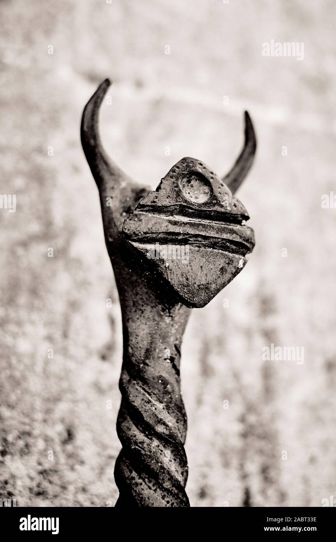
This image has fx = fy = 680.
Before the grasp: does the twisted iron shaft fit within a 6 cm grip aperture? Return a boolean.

true

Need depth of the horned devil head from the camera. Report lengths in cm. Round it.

roughly 27 cm

